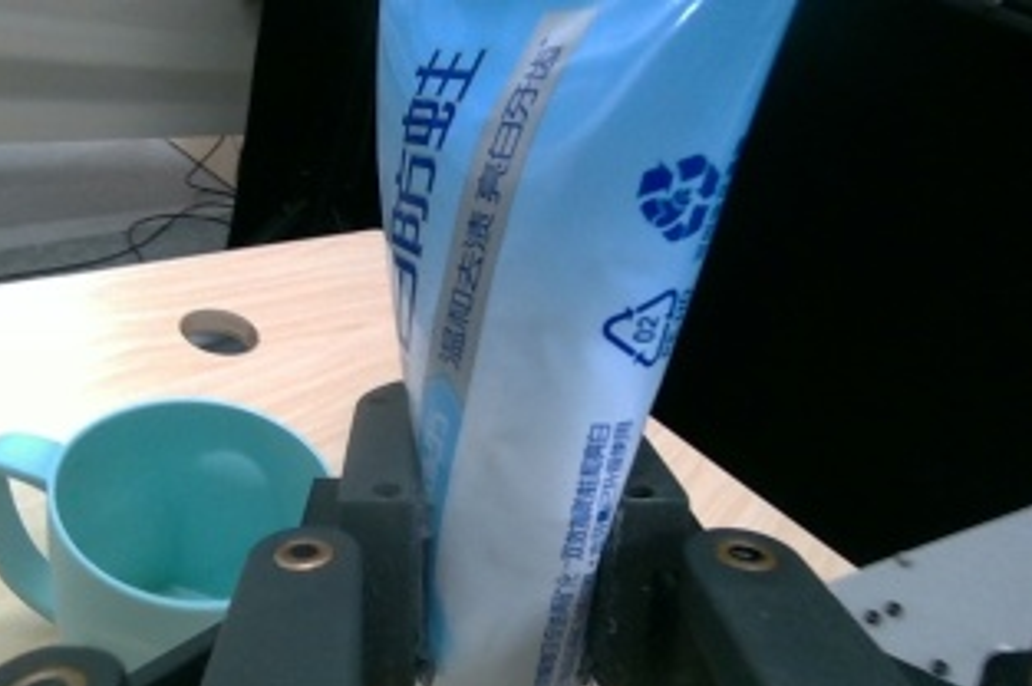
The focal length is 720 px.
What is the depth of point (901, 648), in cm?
23.5
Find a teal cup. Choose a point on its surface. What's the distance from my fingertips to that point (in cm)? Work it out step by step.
Where the fingertips would meet: at (477, 443), depth: about 11.4 cm
Teal cup: at (179, 479), depth: about 26.5 cm
Ahead = object depth - fingertip depth = 26.5 - 11.4 = 15.1 cm
Right of the fingertips: about -9.7 cm
Down from the fingertips: about 2.4 cm
Total distance = sqrt(ahead^2 + right^2 + down^2) = sqrt(15.1^2 + (-9.7)^2 + 2.4^2) = 18.1 cm
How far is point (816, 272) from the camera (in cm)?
87.8
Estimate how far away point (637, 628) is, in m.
0.08
